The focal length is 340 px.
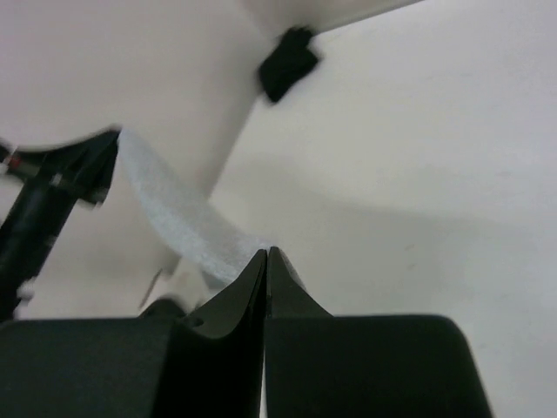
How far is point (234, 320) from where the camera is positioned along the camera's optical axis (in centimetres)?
7.5

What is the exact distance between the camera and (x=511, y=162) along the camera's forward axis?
0.418 metres

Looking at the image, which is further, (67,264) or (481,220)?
(67,264)

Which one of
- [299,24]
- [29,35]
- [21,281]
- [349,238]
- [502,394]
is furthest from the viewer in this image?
[299,24]

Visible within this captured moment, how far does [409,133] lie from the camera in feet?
1.746

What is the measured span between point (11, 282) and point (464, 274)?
1.686ft

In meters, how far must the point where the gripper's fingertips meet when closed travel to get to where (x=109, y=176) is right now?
0.354

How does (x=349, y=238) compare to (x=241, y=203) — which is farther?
(x=241, y=203)

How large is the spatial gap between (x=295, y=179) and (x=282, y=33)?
551 millimetres

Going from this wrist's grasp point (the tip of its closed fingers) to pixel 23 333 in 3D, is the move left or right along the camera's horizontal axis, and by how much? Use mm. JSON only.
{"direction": "left", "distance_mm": 20}

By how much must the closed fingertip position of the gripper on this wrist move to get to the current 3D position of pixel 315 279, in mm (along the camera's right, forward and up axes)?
(60, 385, -85)

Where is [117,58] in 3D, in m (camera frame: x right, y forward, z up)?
(-0.350, 0.732, 0.331)

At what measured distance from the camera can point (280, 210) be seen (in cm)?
64.9

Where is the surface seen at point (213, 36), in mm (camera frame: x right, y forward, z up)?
(-172, 879, 455)

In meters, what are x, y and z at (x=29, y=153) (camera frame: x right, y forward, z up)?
(-0.294, 0.396, 0.068)

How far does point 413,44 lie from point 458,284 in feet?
1.429

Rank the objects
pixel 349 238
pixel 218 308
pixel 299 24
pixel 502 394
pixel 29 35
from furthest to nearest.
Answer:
pixel 299 24 → pixel 29 35 → pixel 349 238 → pixel 502 394 → pixel 218 308

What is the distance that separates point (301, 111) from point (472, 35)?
1.092 ft

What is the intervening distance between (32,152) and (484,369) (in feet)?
1.829

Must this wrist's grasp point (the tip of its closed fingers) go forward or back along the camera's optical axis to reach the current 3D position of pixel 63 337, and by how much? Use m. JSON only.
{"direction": "back", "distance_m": 0.116}

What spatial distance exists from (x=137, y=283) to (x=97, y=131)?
0.367 metres

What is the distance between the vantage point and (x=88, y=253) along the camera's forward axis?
2.449 ft

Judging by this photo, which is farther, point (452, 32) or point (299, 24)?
point (299, 24)

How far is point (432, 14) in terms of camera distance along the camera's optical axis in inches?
23.89

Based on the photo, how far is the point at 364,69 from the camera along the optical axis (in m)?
0.664

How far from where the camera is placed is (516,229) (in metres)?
0.385

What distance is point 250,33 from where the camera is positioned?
3.137 ft
